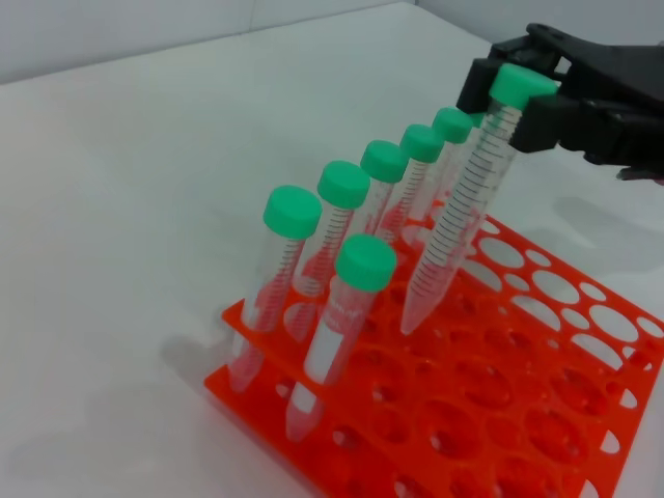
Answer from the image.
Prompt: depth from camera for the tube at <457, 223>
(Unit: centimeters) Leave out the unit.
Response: 28.5

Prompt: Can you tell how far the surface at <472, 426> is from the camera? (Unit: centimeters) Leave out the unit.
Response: 27.1

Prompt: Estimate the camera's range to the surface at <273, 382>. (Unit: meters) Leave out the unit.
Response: 0.299

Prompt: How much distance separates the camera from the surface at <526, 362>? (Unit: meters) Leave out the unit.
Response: 0.324

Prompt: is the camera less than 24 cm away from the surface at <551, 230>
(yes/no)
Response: no

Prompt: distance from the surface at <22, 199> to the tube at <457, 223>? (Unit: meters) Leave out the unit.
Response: 0.245

